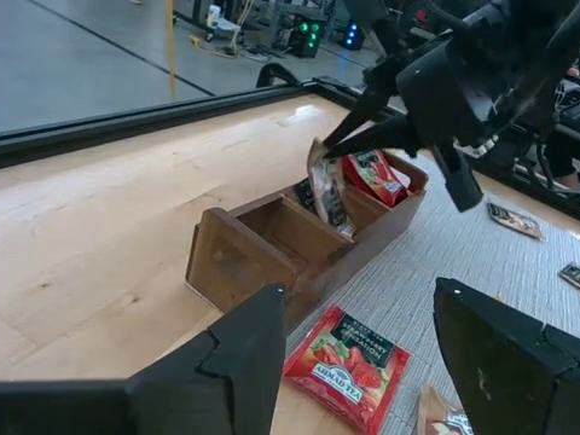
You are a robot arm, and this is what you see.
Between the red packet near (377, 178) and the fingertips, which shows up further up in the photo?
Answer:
The red packet near (377, 178) is further up in the photo.
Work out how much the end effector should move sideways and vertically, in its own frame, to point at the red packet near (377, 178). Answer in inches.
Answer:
To line the gripper up with the red packet near (377, 178) in its own frame, it should move 1.7 inches right and 1.4 inches down.
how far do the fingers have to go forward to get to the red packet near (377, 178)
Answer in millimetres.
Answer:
To be level with the red packet near (377, 178), the gripper must still advance 273 millimetres.
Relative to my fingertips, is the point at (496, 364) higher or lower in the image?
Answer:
In the image, the point at (496, 364) appears lower than the fingertips.
